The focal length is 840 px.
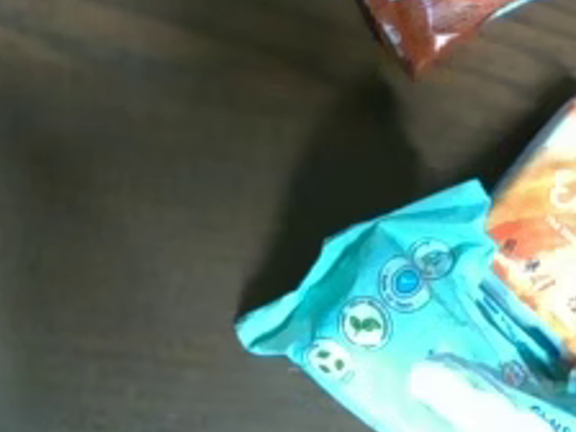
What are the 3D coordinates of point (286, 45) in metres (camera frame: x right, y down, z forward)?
(0.000, -0.055, 0.266)

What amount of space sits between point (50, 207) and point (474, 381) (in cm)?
12.5

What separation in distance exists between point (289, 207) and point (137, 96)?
0.184 feet

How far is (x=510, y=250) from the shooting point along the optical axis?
0.225 metres

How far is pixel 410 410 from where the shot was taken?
218mm

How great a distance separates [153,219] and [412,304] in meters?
0.081

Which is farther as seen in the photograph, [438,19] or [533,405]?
[438,19]

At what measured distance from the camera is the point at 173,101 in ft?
0.835

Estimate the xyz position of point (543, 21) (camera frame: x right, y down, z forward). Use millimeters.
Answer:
(92, -70, 288)

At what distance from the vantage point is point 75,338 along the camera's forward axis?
0.237 metres

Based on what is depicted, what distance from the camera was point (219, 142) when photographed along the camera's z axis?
0.255 m

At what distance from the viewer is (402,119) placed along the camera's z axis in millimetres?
269

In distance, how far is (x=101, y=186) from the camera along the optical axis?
246 mm

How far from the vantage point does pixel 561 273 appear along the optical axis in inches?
8.92

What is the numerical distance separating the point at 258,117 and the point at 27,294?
0.272 ft

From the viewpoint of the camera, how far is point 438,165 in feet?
0.882

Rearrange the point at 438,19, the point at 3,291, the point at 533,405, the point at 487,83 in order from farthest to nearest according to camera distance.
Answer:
the point at 487,83
the point at 438,19
the point at 3,291
the point at 533,405

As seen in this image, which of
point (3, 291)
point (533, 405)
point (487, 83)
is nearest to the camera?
point (533, 405)

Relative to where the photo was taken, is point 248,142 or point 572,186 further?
point 248,142

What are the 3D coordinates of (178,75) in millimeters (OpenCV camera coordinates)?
(-33, -43, 256)

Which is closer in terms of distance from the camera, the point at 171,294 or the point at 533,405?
the point at 533,405

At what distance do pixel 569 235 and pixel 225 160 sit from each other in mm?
103

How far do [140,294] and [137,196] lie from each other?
28 millimetres
